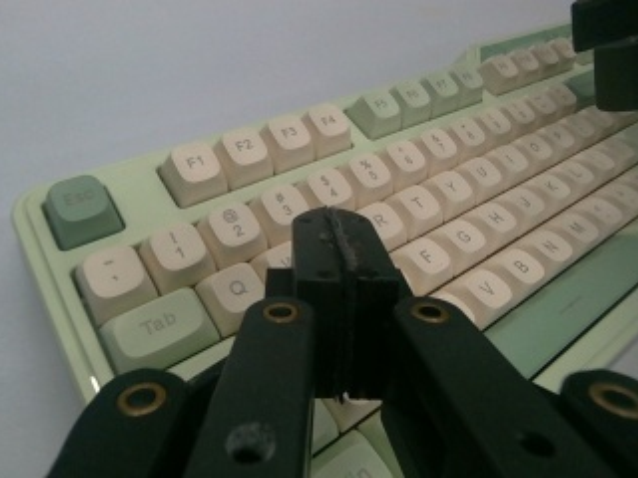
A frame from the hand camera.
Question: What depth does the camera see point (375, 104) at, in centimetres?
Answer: Measured from the camera, point (375, 104) is 18 cm away.

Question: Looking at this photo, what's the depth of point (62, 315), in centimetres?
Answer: The estimated depth of point (62, 315) from the camera is 11 cm.

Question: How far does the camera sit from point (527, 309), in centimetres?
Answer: Along the camera's viewing axis, point (527, 309) is 15 cm out.

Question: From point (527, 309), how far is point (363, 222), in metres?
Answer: distance from point (527, 309) to point (363, 222) is roughly 0.08 m

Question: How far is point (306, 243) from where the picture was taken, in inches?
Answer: Seen from the camera, point (306, 243) lies at a depth of 4 in.

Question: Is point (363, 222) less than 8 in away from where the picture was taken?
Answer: Yes

